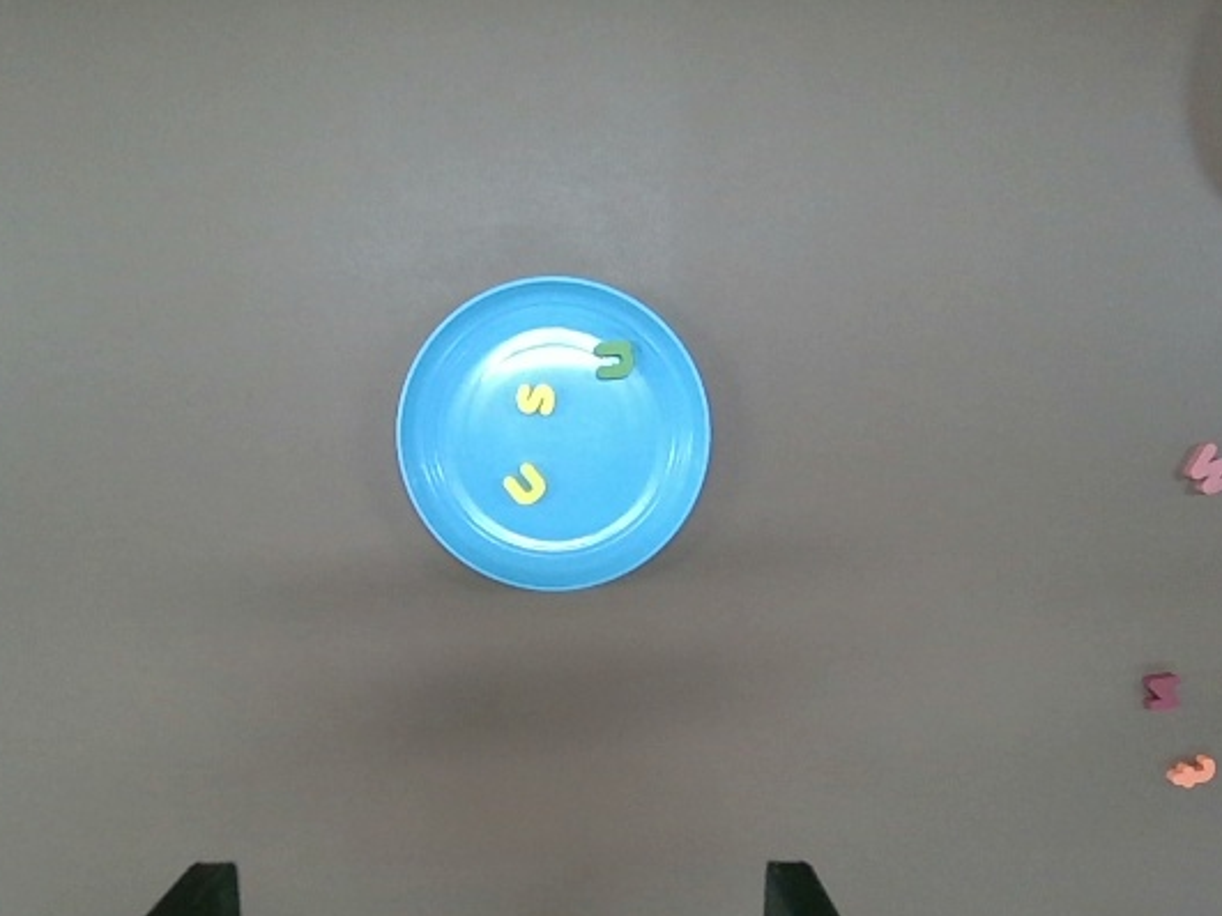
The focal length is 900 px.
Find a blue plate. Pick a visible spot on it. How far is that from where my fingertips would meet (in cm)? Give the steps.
Where the fingertips would meet: at (505, 881), depth ≈ 16.4 cm
Blue plate: at (551, 420), depth ≈ 58.1 cm
Forward = object depth − fingertip depth = 58.1 − 16.4 = 41.7 cm
Right of the fingertips ≈ 0.3 cm
Down from the fingertips ≈ -14.3 cm
Straight-line distance = √(forward² + right² + down²) = √(41.7² + 0.3² + (-14.3)²) = 44.1 cm
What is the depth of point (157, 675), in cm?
61.4
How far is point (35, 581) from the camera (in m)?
0.600
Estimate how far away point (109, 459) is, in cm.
58.6
